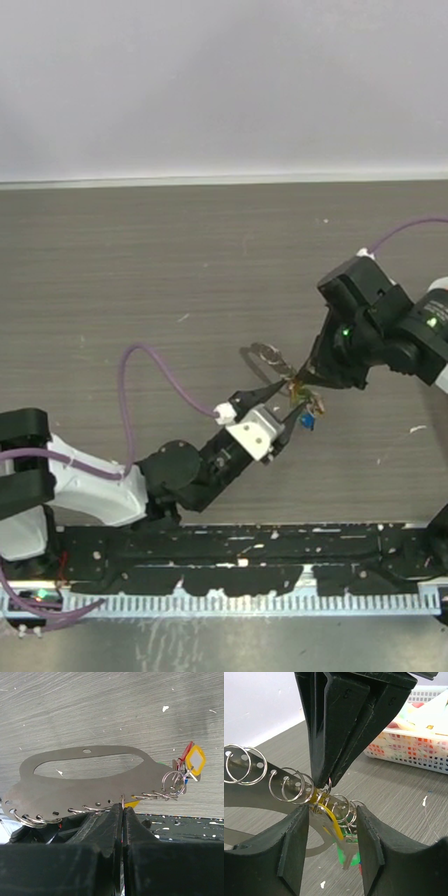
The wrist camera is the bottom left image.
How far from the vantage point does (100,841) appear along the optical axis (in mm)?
84

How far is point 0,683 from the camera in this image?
16.93 inches

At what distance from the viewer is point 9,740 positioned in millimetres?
507

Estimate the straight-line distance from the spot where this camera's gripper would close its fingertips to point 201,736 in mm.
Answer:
197

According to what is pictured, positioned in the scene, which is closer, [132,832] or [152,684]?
[132,832]

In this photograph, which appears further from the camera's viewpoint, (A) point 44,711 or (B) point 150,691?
(A) point 44,711

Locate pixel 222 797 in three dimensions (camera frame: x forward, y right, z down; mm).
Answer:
(305, 175, 22)

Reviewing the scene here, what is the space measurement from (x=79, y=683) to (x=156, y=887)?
0.362 meters

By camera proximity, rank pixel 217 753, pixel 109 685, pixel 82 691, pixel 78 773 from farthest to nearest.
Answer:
1. pixel 78 773
2. pixel 82 691
3. pixel 109 685
4. pixel 217 753

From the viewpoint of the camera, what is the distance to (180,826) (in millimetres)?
372

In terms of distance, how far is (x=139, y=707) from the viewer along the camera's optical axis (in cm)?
30.6

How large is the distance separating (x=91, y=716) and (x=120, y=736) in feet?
0.202

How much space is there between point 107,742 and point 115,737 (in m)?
0.021

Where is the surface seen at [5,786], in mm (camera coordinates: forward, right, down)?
(626, -317, 6)

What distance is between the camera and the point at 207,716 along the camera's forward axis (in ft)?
0.866

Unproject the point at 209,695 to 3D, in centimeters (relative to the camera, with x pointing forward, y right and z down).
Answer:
(25.1, 12.6, -11.5)

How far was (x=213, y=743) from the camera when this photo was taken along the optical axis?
0.902 ft

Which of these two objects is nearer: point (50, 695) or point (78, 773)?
point (50, 695)

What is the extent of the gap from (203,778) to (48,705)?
31.1 cm

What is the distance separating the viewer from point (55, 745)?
43.7cm

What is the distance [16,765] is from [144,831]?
526mm

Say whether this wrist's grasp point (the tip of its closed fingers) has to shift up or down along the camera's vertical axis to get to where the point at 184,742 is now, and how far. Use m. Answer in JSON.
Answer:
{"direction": "up", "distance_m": 0.082}

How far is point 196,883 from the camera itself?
3.0 cm

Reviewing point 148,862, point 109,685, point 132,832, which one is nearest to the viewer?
point 148,862

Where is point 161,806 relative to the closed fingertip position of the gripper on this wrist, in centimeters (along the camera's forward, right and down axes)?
(22.4, 8.5, 2.3)

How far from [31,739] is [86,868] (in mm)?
479

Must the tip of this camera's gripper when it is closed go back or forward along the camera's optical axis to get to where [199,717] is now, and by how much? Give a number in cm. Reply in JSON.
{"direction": "forward", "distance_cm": 12.0}
